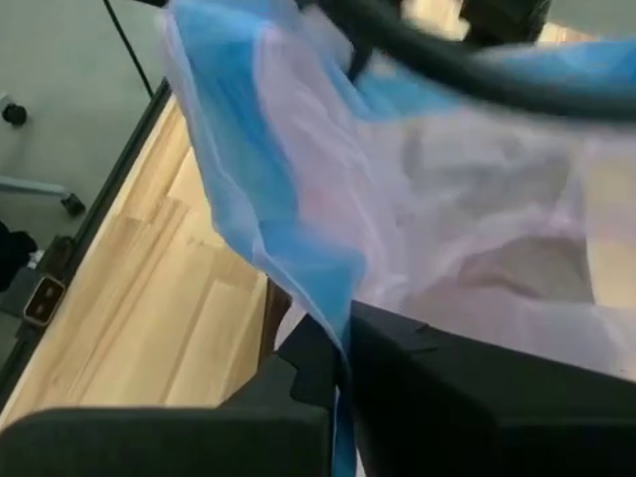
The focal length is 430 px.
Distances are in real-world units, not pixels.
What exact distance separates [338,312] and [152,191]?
0.441m

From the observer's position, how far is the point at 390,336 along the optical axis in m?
0.072

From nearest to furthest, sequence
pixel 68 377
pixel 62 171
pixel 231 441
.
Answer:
pixel 231 441
pixel 68 377
pixel 62 171

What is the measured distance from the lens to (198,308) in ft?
1.453

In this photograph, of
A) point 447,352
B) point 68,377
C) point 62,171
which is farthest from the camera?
point 62,171

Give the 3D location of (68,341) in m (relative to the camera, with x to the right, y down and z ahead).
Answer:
(-0.250, 0.103, 0.413)

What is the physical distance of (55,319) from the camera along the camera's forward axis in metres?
0.419

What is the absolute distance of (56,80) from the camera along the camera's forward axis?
1360 mm

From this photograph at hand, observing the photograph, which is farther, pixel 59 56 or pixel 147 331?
pixel 59 56

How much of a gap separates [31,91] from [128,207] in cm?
120.5

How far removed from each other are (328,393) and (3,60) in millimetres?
1786

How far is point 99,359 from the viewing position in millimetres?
412

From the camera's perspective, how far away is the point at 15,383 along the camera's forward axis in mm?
396

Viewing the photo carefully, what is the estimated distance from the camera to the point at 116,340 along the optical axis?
0.420 metres

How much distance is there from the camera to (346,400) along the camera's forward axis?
8.2 cm

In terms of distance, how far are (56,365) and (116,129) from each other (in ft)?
3.583

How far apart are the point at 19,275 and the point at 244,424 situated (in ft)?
1.440

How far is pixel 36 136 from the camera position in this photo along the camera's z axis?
4.197ft

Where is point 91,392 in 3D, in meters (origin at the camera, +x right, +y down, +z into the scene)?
(-0.219, 0.149, 0.400)

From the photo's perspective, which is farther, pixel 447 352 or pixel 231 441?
pixel 447 352

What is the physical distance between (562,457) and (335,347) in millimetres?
48

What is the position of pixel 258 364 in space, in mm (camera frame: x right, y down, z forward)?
(-61, 127, 430)

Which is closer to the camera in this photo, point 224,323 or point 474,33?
point 224,323
